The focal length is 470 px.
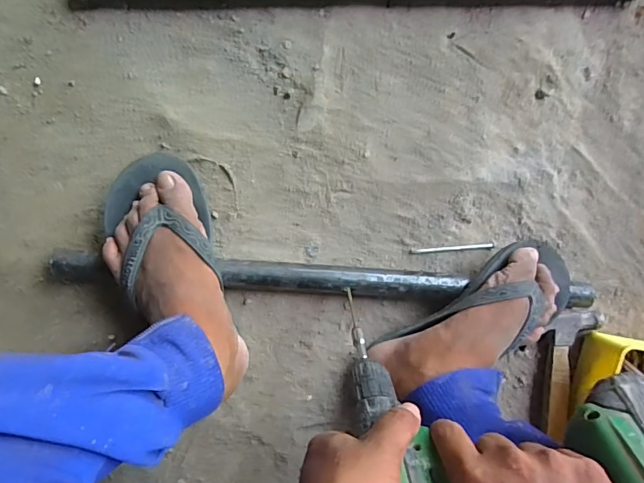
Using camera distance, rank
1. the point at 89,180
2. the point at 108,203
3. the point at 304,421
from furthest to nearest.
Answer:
the point at 304,421
the point at 89,180
the point at 108,203

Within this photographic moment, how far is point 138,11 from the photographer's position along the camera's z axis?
494 mm

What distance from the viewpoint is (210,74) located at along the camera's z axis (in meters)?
0.51

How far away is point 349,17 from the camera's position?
531mm

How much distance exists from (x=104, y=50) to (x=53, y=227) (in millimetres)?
192

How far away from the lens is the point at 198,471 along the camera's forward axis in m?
0.52

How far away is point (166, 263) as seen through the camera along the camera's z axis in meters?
0.42

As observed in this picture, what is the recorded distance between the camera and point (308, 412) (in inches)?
21.45

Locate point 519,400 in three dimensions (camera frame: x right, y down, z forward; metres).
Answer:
(0.238, 0.196, 0.581)

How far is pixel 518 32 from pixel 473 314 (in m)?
0.32

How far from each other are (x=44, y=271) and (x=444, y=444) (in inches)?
16.83

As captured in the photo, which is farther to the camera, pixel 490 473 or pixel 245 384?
pixel 245 384

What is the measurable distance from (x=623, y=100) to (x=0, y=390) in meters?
0.67

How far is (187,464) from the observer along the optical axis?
1.702 ft

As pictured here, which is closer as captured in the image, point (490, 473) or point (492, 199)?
point (490, 473)

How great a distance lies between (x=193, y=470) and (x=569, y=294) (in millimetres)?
469

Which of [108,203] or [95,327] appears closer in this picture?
[108,203]

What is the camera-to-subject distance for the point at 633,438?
0.31m

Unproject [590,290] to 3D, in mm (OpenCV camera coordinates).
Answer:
(302, 58, 559)

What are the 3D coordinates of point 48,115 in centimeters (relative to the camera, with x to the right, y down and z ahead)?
(-28.7, -13.1, 47.9)

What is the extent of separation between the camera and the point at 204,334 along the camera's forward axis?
0.41 metres

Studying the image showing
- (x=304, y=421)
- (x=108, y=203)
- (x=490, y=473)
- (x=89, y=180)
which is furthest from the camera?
(x=304, y=421)

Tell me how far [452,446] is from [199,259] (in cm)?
25.9
